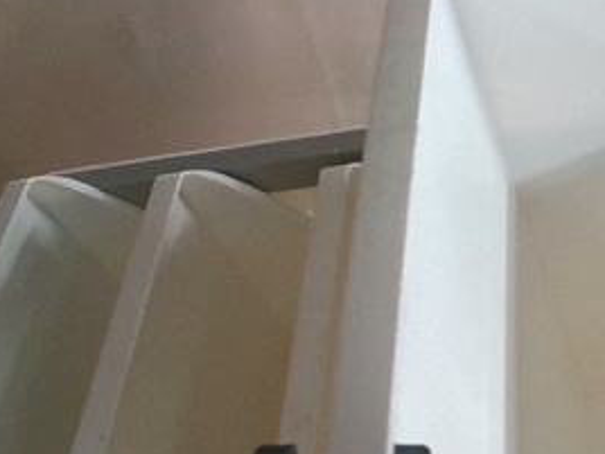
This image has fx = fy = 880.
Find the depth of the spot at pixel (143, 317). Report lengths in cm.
about 32.2 centimeters
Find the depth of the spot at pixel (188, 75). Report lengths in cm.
about 55.4 centimeters
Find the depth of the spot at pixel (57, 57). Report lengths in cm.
about 43.0 centimeters
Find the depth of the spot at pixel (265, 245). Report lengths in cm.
about 37.0 centimeters
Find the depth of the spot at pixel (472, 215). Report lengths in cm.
about 29.3 centimeters
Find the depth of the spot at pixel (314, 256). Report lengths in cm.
about 31.5 centimeters
